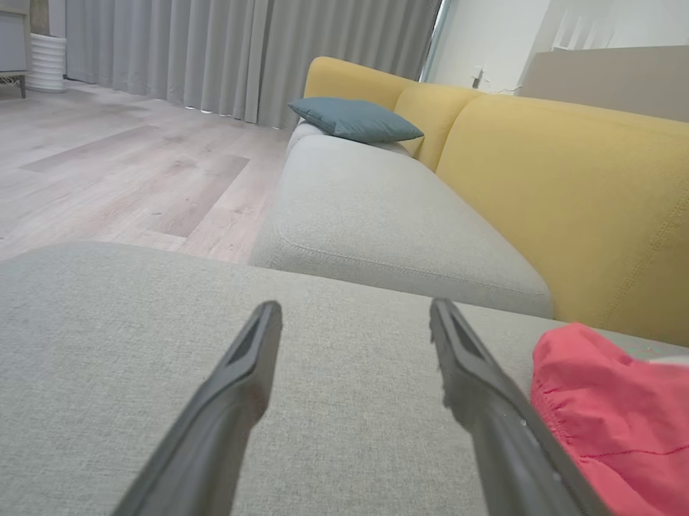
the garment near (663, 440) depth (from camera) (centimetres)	21.4
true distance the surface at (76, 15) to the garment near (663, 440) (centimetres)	432.1
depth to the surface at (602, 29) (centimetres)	158.8
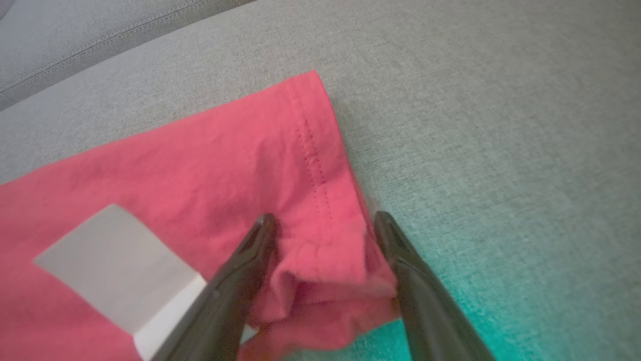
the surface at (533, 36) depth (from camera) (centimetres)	13.8
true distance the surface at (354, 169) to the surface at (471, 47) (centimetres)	10.7
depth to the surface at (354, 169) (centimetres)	11.2
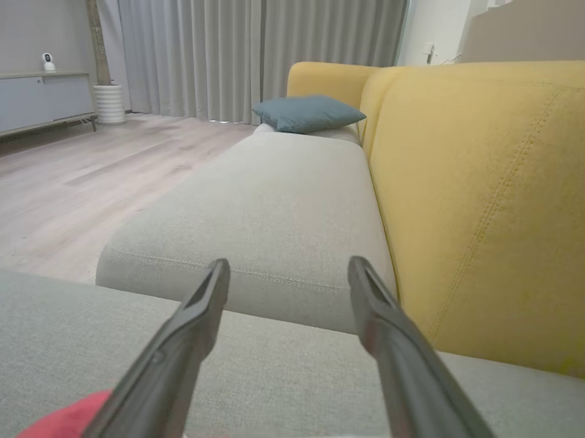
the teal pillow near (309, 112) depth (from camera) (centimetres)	153.4
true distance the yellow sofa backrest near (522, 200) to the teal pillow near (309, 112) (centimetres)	131.7
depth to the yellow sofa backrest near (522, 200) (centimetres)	33.1
